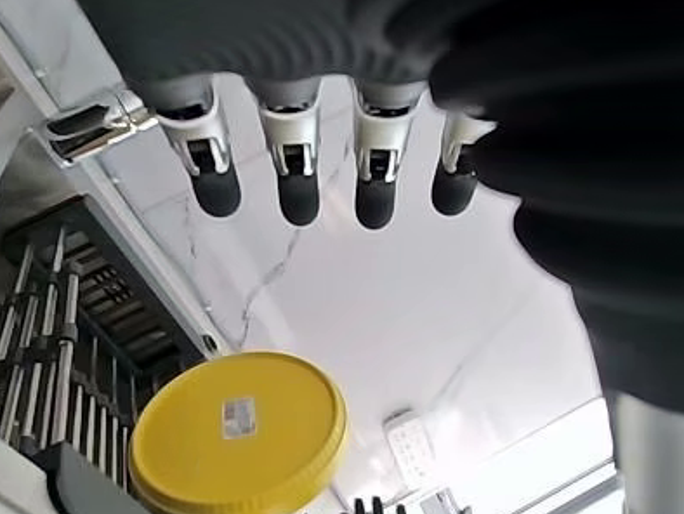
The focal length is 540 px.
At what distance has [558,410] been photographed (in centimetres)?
112.9

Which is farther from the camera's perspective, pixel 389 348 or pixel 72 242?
pixel 389 348

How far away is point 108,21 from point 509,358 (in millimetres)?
1012

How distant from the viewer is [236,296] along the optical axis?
759 millimetres

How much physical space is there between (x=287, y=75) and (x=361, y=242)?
694mm

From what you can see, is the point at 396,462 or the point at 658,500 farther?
the point at 396,462

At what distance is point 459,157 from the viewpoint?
0.164 metres

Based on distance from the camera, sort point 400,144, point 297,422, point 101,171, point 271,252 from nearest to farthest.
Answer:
point 400,144
point 297,422
point 101,171
point 271,252

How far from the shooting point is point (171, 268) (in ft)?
2.344

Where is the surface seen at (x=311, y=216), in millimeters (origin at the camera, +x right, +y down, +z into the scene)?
(-11, -14, 198)

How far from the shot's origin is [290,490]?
386mm

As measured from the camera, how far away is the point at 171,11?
3.08 inches

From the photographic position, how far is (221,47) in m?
0.084

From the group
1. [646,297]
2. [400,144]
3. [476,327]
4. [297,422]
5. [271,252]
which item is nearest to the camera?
[646,297]

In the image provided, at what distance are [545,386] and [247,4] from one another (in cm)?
113.5

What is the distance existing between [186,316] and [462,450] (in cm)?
75.3

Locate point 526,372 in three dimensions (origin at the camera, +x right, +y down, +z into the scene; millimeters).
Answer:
(365, 229, 1038)

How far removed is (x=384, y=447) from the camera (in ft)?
3.335

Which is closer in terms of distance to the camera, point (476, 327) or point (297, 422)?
point (297, 422)

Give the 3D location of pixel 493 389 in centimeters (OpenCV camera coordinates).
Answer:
(29.8, 26.2, 103.4)

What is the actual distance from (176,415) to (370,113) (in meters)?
0.385

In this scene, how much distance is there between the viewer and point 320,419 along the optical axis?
16.87 inches

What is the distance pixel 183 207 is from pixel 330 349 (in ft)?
1.066
